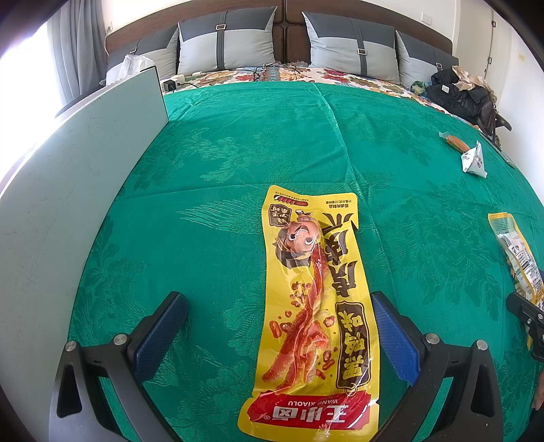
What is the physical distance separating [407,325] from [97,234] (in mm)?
236

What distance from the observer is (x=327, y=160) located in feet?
0.629

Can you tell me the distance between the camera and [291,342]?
97mm

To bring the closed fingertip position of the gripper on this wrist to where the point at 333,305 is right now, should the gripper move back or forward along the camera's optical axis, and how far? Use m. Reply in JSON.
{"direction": "back", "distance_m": 0.026}

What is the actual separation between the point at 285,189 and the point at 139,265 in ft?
0.408

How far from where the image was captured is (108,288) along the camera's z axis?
114mm

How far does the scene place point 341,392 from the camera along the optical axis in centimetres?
7.6

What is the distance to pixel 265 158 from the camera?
19.3 cm

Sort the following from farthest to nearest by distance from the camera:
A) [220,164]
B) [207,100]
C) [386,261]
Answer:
[207,100] > [220,164] > [386,261]

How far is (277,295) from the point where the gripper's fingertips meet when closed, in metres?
0.017

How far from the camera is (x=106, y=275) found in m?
0.120

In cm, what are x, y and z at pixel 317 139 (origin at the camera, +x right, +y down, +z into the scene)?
(4.8, -10.6, 21.6)

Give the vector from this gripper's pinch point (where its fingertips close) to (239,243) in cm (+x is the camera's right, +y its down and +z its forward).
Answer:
(-2.3, -2.9, 0.6)

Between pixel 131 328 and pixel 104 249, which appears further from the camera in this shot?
pixel 104 249

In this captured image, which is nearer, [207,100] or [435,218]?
[435,218]

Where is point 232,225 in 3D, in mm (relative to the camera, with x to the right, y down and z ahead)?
(-30, -7, 146)

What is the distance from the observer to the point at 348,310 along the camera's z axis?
0.336 feet

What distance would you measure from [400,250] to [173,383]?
0.168 metres

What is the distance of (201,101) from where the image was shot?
0.314 m

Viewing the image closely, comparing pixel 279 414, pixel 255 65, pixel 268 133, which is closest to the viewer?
pixel 279 414

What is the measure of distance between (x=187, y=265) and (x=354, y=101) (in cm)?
38.7

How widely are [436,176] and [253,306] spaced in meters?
0.246

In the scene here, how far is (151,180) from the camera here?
0.181 meters

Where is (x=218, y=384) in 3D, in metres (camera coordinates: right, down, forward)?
(-0.029, 0.078, 0.086)

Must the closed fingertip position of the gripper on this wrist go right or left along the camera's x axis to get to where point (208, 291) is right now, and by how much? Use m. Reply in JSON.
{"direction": "left", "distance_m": 0.039}

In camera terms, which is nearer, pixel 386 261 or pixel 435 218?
pixel 386 261

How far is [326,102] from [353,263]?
302 millimetres
